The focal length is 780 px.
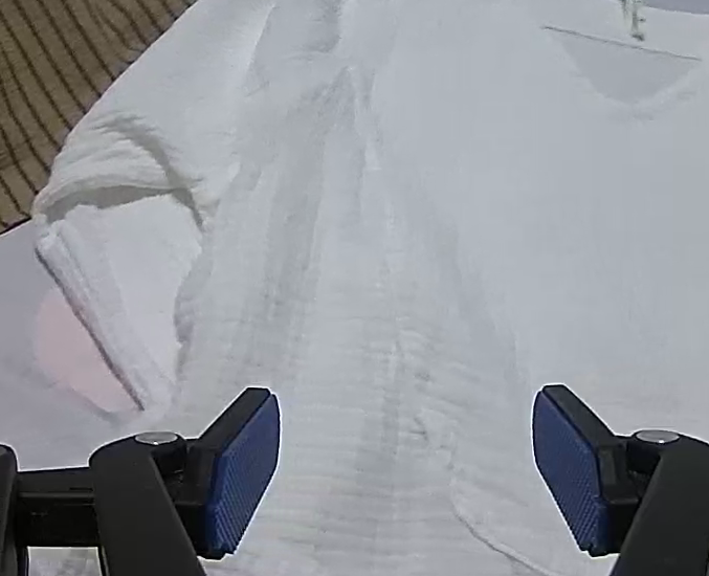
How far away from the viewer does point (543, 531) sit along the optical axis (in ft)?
0.93

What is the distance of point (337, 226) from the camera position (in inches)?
14.01

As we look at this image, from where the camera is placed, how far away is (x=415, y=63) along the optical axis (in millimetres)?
429

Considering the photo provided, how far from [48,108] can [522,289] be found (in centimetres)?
25.2

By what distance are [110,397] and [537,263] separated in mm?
201

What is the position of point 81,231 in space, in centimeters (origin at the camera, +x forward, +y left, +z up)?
(34.4, 12.7, 2.4)

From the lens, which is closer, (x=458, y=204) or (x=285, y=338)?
(x=285, y=338)

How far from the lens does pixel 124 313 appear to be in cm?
32.0

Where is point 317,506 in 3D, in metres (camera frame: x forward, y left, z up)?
(0.281, 0.014, -0.081)

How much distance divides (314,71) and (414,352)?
0.17 meters

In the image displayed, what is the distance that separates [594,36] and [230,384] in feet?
1.10

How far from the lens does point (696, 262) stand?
1.213 ft

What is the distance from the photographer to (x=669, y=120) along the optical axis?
433 mm

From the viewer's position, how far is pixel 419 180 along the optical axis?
0.38 m

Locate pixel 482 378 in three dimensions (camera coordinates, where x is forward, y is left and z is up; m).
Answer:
(0.319, -0.053, -0.038)

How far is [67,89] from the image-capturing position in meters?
0.37

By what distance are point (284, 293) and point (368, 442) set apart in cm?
7.6

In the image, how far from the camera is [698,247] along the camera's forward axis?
1.233 feet

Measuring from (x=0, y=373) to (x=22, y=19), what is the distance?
0.637 feet

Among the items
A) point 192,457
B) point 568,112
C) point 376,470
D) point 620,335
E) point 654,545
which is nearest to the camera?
point 654,545

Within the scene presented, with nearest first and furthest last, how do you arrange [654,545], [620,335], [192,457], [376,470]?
1. [654,545]
2. [192,457]
3. [376,470]
4. [620,335]

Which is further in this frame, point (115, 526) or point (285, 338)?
point (285, 338)

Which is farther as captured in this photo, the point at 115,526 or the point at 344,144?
the point at 344,144
